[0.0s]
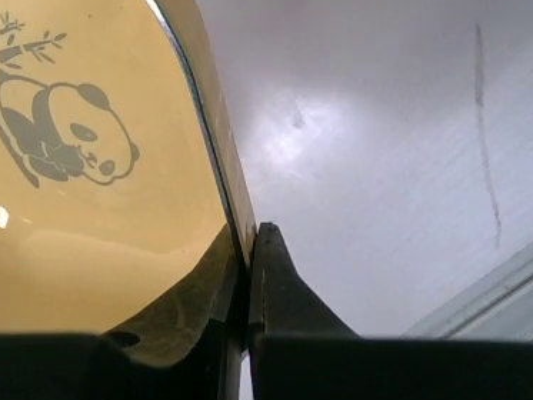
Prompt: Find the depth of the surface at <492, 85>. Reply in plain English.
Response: The surface at <492, 85> sits about 0.234 m away.

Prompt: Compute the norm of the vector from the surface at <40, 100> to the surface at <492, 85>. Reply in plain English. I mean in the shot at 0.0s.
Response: It comes to 0.178 m.

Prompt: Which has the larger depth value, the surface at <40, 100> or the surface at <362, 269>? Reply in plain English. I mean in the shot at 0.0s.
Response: The farther one is the surface at <362, 269>.

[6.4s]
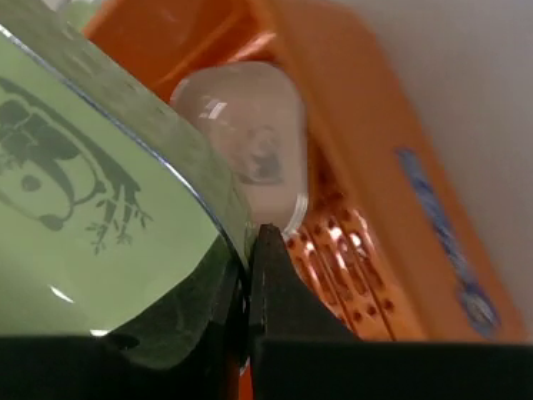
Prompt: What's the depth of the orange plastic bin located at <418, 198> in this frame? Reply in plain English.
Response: It's about 0.319 m away.

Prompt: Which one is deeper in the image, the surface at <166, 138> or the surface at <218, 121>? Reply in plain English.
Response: The surface at <218, 121> is deeper.

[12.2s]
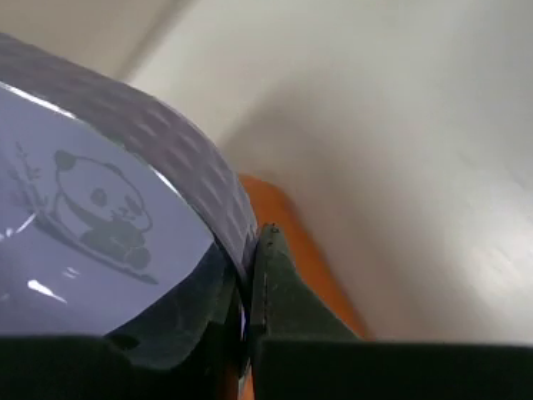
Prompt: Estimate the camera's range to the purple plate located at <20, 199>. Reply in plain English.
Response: It's roughly 0.197 m from the lens.

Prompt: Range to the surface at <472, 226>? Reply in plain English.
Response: 0.415 m or so.

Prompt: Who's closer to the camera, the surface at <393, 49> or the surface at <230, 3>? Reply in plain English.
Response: That's the surface at <393, 49>.

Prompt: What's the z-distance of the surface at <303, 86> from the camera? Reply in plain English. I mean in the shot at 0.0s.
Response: Roughly 0.267 m.

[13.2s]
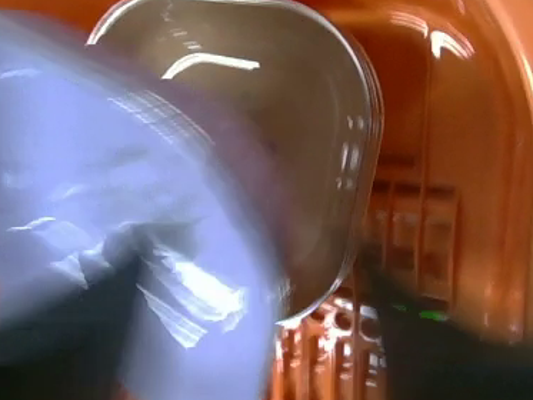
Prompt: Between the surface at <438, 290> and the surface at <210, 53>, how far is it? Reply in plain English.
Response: Looks like 0.158 m.

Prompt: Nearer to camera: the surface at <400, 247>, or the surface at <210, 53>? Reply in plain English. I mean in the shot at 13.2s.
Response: Going with the surface at <210, 53>.

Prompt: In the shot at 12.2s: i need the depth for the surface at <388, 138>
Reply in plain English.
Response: That's 0.452 m.

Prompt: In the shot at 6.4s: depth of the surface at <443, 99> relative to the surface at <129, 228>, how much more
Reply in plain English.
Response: Close to 0.221 m.

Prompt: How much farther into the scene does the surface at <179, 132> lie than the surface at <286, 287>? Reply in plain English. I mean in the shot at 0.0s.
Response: Roughly 0.059 m farther from the camera.

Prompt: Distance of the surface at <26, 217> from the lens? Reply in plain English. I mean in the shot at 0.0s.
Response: 0.193 m from the camera.

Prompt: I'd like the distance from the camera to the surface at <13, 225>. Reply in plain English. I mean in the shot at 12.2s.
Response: I'd estimate 0.205 m.

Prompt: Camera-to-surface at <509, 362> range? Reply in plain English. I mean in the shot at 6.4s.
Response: Looks like 0.033 m.

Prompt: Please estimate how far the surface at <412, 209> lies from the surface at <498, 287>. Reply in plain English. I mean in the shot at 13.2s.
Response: 0.054 m

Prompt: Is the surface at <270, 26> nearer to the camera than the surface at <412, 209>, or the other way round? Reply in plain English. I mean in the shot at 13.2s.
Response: The surface at <270, 26> is in front.

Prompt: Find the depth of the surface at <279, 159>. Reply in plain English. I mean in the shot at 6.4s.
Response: It's 0.408 m away.

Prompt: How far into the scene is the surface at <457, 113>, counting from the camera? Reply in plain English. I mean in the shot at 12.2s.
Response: Maybe 0.413 m.

